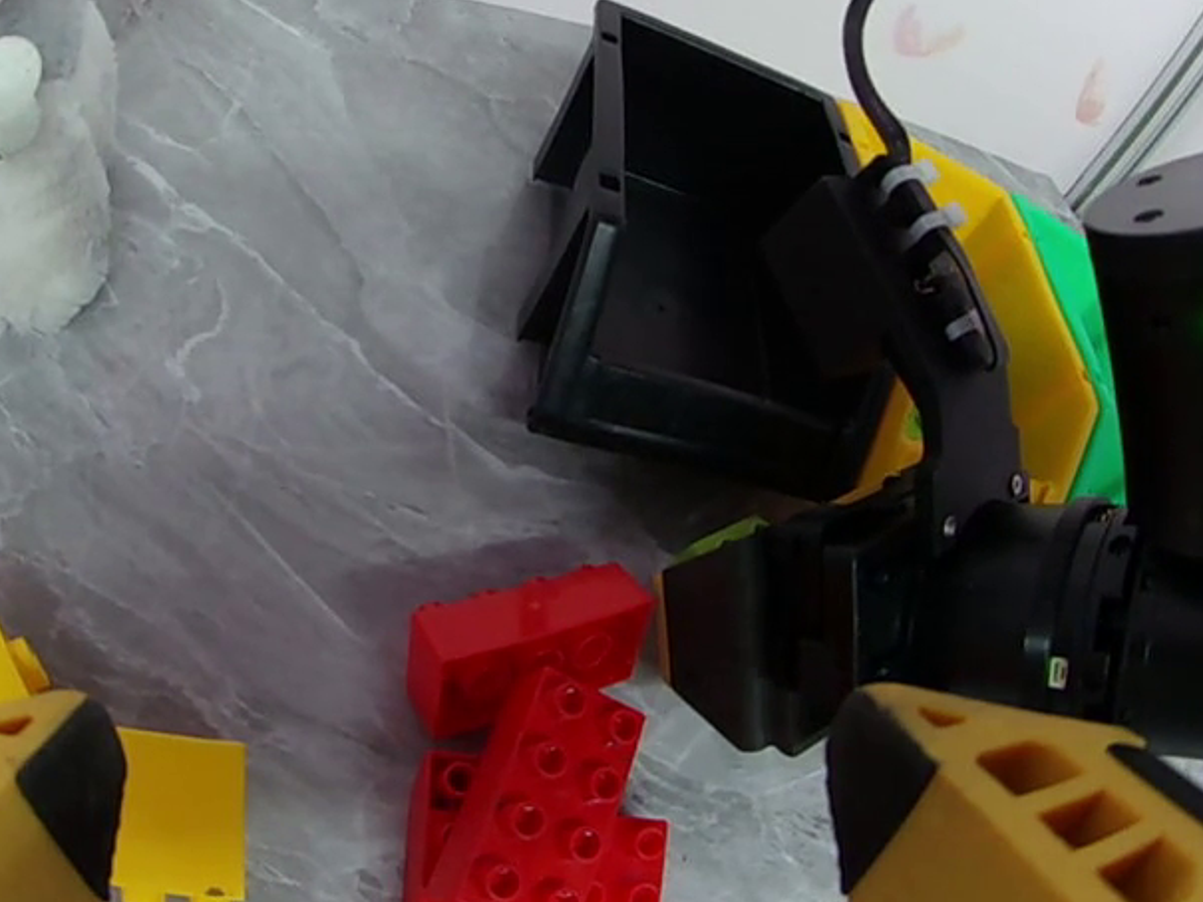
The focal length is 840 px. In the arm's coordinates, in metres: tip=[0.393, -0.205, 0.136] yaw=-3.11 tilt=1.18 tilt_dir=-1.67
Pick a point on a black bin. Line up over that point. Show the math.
Black bin: pixel (683, 148)
Where the gripper would land: (333, 823)
Gap right in the image ≈ 0.127 m
Gap up in the image ≈ 0.276 m
Image right, in the arm's axes = (cos(yaw), sin(yaw)) = (cos(-3.11), sin(-3.11)) = (-1.000, -0.032)
Image up, in the arm's axes = (-sin(yaw), cos(yaw)) = (0.032, -1.000)
Move = gap right · image right + gap up · image up = 0.127 · (-1.000, -0.032) + 0.276 · (0.032, -1.000) = (-0.118, -0.280) m
Target = tip + move = (0.393, -0.205) + (-0.118, -0.280) = (0.275, -0.485) m
Length of the move = √((-0.118)² + (-0.280)²) = 0.304 m
Lined up before moving (within 0.02 m)? 0.304 ≥ 0.02, so no
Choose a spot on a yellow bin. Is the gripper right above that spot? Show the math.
Yellow bin: pixel (1052, 390)
Where the gripper would land: (333, 823)
Gap right in the image ≈ 0.282 m
Gap up in the image ≈ 0.148 m
Image right, in the arm's axes = (cos(yaw), sin(yaw)) = (cos(-3.11), sin(-3.11)) = (-1.000, -0.032)
Image up, in the arm's axes = (-sin(yaw), cos(yaw)) = (0.032, -1.000)
Move = gap right · image right + gap up · image up = 0.282 · (-1.000, -0.032) + 0.148 · (0.032, -1.000) = (-0.277, -0.157) m
Target = tip + move = (0.393, -0.205) + (-0.277, -0.157) = (0.116, -0.362) m
Length of the move = √((-0.277)² + (-0.157)²) = 0.318 m
Lined up (within 0.02 m)? 0.318 ≥ 0.02, so no
